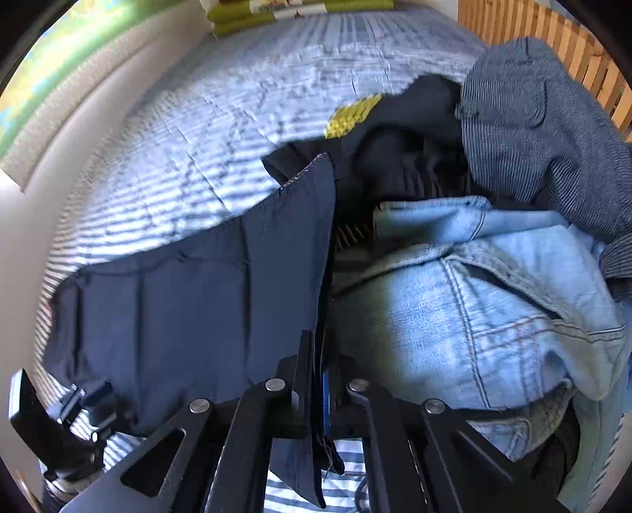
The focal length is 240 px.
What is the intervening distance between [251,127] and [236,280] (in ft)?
0.77

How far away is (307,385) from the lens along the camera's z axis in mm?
77

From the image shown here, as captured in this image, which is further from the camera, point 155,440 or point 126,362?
point 126,362

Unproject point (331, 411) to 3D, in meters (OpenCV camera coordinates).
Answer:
(0.005, 0.044, 0.067)

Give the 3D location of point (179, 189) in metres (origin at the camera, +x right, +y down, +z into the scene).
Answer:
(-0.194, -0.115, 0.293)

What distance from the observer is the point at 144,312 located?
0.708ft

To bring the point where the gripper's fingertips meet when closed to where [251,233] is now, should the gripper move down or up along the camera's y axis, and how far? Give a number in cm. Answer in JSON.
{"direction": "up", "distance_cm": 6.9}

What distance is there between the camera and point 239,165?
271 mm

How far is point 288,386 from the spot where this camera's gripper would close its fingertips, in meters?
0.05

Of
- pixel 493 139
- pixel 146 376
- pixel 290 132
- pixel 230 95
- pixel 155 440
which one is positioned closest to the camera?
pixel 155 440

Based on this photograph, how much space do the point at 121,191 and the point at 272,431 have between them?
518 millimetres

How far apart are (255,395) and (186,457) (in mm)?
32

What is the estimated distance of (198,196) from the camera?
10.80 inches

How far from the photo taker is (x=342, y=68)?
1.050 feet

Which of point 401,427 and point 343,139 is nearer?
point 401,427

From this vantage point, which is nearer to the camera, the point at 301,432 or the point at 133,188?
the point at 301,432

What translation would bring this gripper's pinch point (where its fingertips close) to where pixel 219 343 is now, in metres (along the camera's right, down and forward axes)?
(-0.085, 0.026, 0.062)

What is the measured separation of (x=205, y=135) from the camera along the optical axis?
1.071 feet

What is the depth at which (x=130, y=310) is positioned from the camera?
220 millimetres

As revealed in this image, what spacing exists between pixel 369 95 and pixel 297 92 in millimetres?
117

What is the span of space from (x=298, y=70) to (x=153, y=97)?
59.4 cm

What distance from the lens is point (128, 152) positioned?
0.41 metres

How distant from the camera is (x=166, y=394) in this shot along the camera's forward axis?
0.594 ft

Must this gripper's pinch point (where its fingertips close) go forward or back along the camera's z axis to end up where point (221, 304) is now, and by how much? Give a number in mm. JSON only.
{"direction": "forward", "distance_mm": 73}

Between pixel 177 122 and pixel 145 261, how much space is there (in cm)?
34.1

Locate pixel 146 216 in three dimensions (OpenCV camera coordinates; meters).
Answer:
(-0.253, -0.081, 0.293)

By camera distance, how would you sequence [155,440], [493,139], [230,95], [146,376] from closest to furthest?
1. [155,440]
2. [493,139]
3. [146,376]
4. [230,95]
